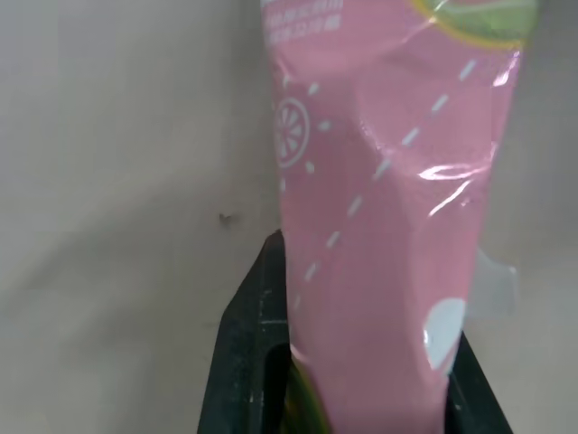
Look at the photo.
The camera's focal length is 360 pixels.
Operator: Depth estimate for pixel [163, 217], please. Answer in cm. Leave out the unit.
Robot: 11
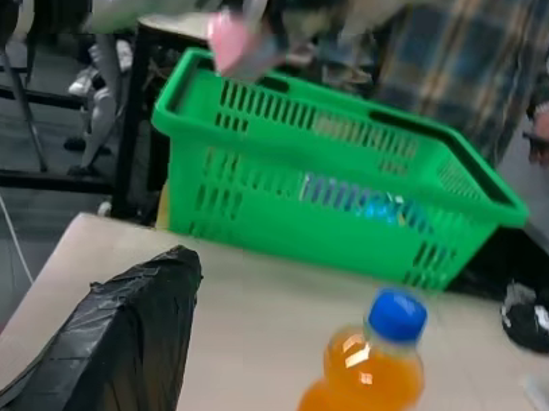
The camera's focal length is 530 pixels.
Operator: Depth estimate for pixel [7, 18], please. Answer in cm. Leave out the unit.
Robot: 31
